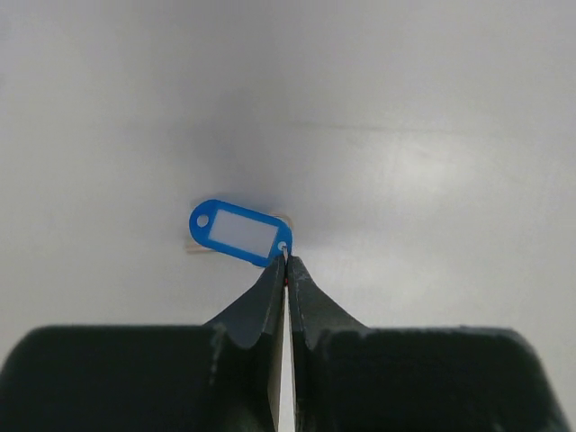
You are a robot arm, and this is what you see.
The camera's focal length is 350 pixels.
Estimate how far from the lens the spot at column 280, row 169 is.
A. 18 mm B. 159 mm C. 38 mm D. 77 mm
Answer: B
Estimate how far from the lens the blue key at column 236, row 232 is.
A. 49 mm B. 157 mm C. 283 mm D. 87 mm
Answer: B
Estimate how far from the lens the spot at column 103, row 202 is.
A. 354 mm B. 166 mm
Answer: B
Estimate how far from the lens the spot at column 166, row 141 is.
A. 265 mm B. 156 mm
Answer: B
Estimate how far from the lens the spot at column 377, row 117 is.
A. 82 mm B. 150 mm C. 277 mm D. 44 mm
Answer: B
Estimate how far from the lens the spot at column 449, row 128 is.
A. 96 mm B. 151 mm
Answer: B
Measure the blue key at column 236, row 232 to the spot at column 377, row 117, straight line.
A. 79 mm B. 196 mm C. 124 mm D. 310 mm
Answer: A
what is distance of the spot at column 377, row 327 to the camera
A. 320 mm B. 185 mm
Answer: B
